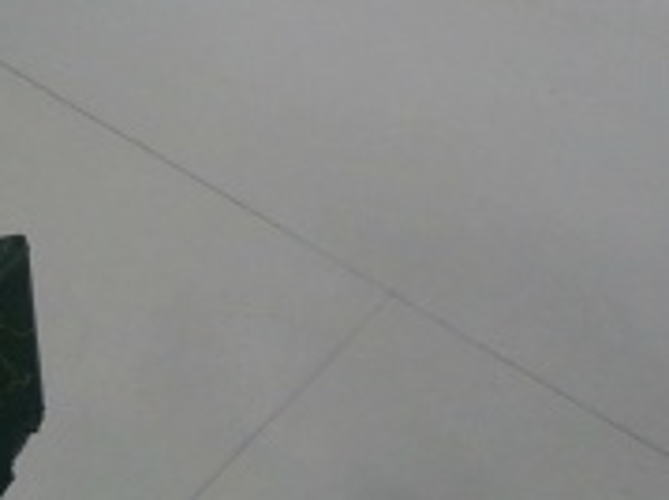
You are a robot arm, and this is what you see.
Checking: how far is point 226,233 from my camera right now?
Its depth is about 19.7 centimeters.
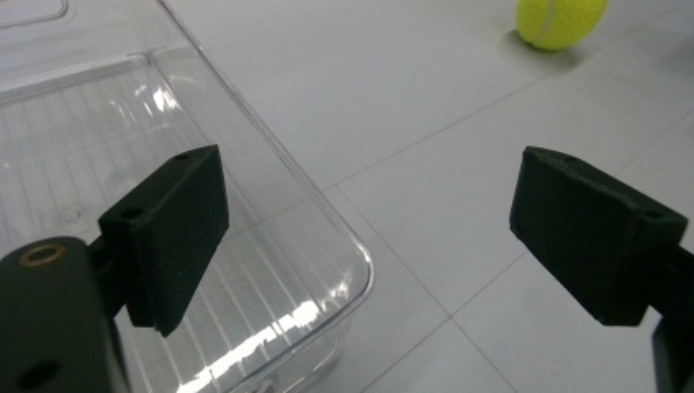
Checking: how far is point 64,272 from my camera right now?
Its depth is about 6.0 centimeters.
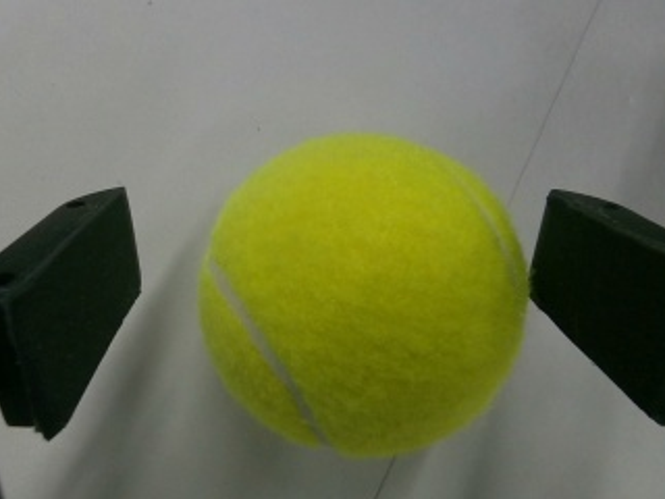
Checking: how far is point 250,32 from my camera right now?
Its depth is about 15.1 centimeters.
